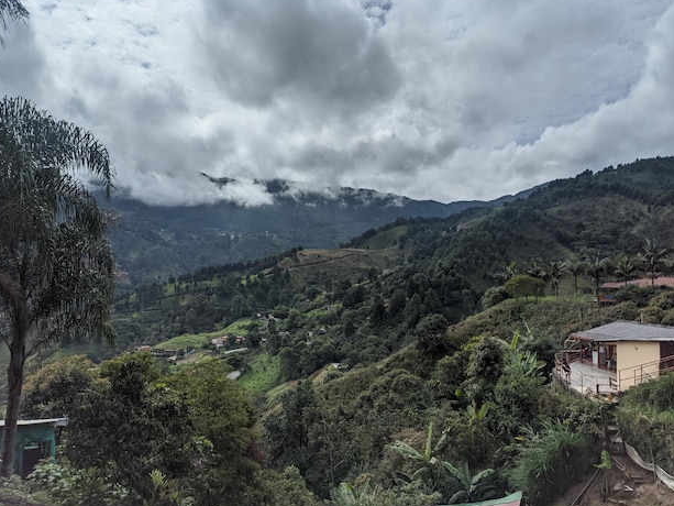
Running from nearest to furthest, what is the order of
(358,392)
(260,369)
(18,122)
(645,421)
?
1. (18,122)
2. (645,421)
3. (358,392)
4. (260,369)

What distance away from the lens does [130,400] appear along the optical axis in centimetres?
920

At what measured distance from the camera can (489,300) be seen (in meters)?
47.2

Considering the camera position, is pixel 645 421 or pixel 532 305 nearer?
pixel 645 421

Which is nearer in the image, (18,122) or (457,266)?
(18,122)

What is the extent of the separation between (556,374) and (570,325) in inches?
485

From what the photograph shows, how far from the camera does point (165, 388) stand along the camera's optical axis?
418 inches

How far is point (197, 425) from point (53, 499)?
15.2 ft

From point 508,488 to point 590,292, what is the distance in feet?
143

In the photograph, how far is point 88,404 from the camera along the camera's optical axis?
28.2ft

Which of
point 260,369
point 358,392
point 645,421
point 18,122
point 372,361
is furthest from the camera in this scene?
point 260,369

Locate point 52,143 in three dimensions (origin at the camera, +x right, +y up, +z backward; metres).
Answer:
(-5.34, 2.05, -8.12)

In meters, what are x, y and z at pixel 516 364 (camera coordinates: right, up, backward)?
(7.67, -4.78, -18.55)

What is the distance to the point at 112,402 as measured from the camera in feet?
29.2

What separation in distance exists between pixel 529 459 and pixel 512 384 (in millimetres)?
4132

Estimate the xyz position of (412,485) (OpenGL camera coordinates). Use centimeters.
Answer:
(236, -723, -1349)

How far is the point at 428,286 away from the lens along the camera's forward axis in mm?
69153

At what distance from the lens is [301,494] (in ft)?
43.4

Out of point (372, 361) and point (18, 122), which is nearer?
point (18, 122)

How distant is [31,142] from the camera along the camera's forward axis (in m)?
7.82

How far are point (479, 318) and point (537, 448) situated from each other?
2376cm

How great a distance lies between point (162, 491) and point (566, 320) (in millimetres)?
30070

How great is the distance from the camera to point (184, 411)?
9.72 m
